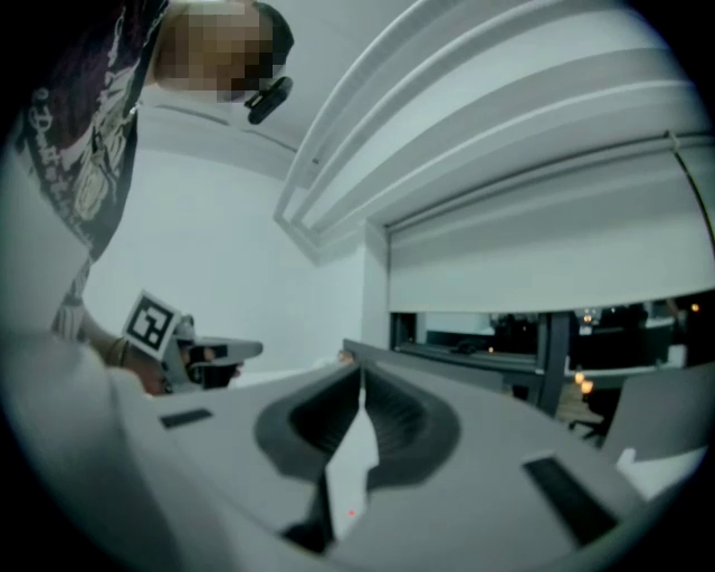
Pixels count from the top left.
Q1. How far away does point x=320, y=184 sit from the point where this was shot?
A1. Around 105.6 cm

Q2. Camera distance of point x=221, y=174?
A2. Around 116.9 cm

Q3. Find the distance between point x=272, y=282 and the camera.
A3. Around 140.5 cm

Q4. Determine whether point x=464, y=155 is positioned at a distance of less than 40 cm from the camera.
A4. Nope

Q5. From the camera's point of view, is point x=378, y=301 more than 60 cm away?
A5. Yep

